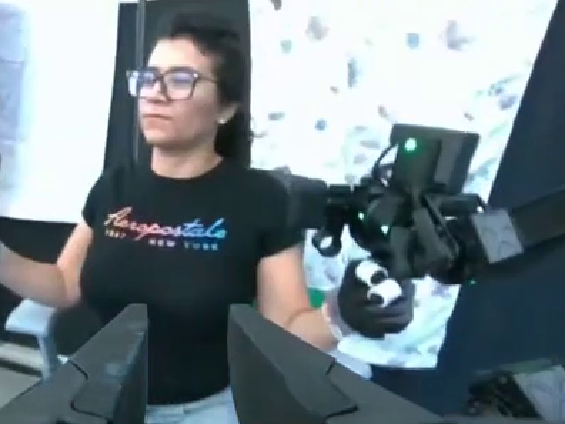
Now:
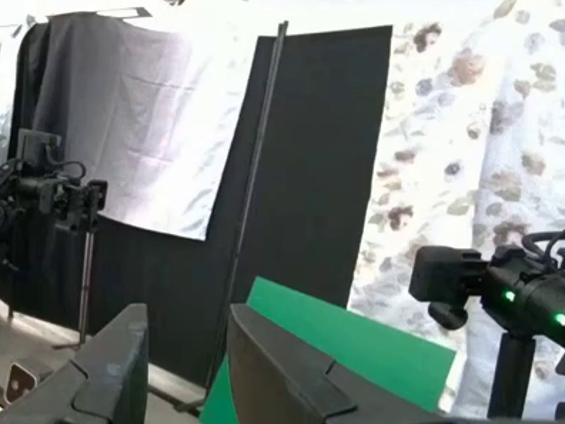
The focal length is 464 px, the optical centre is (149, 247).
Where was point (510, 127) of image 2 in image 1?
[364, 80]
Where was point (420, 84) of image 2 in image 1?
[281, 43]
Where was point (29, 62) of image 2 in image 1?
out of view
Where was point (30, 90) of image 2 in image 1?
out of view
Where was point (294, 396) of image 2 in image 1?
on the gripper
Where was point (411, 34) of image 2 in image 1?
out of view
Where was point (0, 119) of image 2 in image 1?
out of view
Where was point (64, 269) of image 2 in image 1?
out of view
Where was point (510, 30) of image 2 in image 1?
out of view
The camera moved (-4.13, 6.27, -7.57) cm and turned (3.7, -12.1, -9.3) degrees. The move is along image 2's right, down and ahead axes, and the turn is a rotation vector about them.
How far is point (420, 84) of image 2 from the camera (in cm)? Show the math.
In image 1: (281, 43)
Lens distortion: small
With the camera's turn undone = (281, 43) rotated by (-3.7, 12.1, 9.3) degrees = (422, 94)
Disparity in y = 94 - 84 = 10 px
Pixels from centre = 94 - 247 = -153 px
Depth = (focal length * move down - pixels from centre * move ahead) / disparity = (464 * 6.27 - (-153) * (-7.57)) / 10 = (2909.28 - 1158.21) / 10 = 1751.07 / 10 = 175.1 cm
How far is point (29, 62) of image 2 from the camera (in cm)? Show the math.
In image 1: out of view, so can't triangulate
Depth by eye ≈ 263.9 cm
